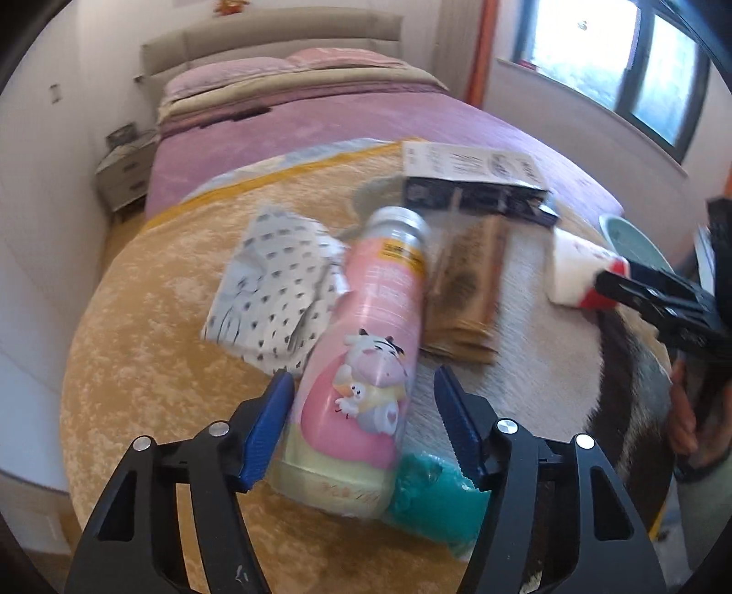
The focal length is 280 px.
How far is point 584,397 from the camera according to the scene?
0.14 m

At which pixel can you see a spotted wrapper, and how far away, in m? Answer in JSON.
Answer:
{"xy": [274, 292], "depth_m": 0.119}

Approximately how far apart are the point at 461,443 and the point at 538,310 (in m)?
0.15

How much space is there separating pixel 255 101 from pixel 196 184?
72.6 cm

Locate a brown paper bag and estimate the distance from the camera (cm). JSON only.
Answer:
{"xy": [466, 292], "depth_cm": 13.8}

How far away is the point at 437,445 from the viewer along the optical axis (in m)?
0.13

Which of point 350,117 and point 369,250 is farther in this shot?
point 350,117

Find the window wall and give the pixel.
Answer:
(595, 92)

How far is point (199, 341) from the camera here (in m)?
0.15

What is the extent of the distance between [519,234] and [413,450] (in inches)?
8.17

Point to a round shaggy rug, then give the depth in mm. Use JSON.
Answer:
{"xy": [137, 347], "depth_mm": 136}

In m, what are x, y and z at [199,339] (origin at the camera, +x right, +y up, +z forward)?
(-0.100, -0.022, 0.147)

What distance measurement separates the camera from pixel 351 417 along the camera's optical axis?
87 millimetres

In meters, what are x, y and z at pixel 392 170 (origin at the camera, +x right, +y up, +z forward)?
(0.026, 0.132, 0.260)

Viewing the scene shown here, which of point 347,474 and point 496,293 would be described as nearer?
point 347,474

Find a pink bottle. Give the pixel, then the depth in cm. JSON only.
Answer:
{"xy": [366, 361], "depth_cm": 10.1}

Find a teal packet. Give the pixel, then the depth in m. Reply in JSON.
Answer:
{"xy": [434, 507], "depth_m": 0.092}

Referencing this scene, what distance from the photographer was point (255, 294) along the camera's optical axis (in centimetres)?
12.2

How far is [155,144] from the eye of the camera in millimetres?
1117

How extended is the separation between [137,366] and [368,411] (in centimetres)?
14.9

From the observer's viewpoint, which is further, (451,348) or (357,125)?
(357,125)

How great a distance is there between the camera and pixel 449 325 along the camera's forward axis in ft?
0.45

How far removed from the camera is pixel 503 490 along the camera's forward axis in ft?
0.15
